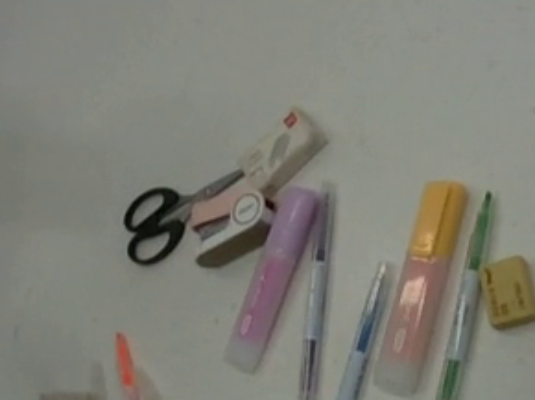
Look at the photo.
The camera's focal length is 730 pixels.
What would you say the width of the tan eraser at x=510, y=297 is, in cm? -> 2.3 centimeters
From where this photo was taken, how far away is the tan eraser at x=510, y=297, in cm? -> 35.7 centimeters
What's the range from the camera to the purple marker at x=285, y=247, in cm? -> 44.5 centimeters
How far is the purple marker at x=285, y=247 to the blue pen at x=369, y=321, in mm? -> 72 millimeters
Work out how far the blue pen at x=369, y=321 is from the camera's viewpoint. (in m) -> 0.411 meters
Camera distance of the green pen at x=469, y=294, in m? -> 0.377 meters
